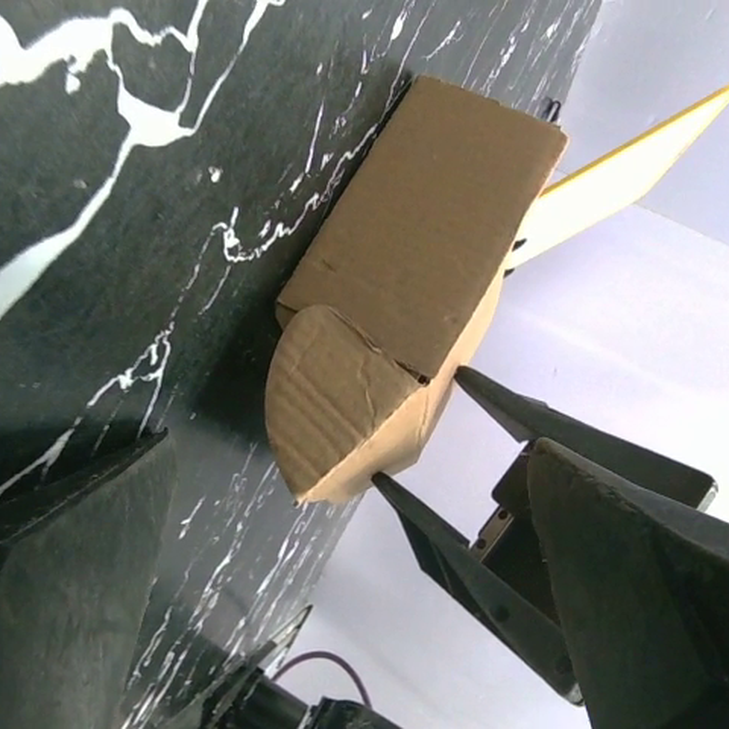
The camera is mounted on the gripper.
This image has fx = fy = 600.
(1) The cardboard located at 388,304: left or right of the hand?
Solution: My answer: right.
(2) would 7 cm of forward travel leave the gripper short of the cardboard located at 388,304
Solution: Nope.
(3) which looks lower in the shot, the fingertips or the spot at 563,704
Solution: The spot at 563,704 is lower in the shot.
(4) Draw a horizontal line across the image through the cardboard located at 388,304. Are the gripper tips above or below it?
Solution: The gripper tips appear below the cardboard located at 388,304 in the image.
